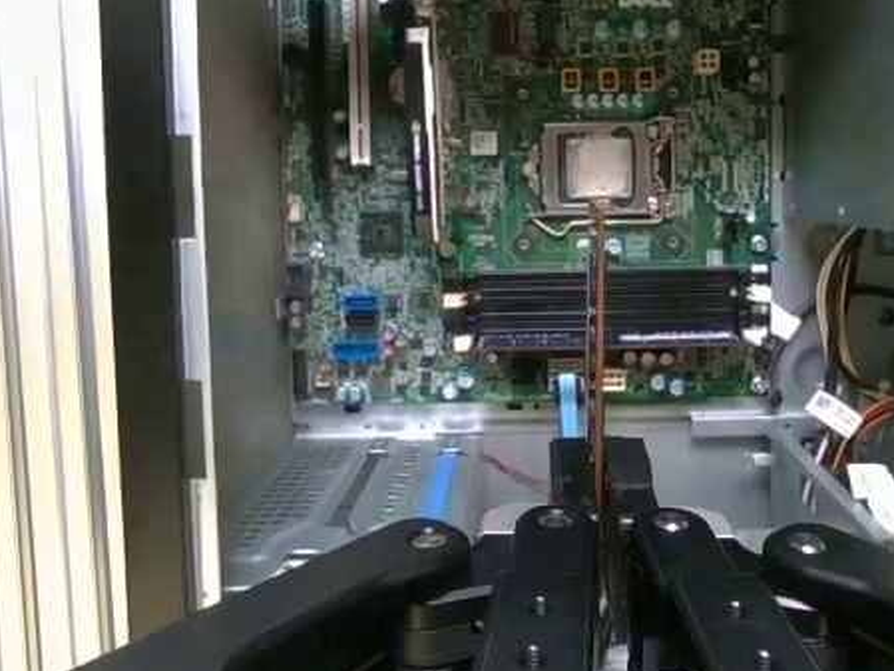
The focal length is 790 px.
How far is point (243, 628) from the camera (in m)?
0.088
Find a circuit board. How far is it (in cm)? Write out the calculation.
Position in the image: (608, 74)
Endpoints: (283, 161), (767, 161)
Apparent size = 767 − 283 = 484 px
Real size ≈ 24.3 cm
Distance = focal length × real size ÷ apparent size = 790 × 24.3 ÷ 484 = 39.7 cm
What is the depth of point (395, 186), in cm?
39.5
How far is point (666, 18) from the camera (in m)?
0.392
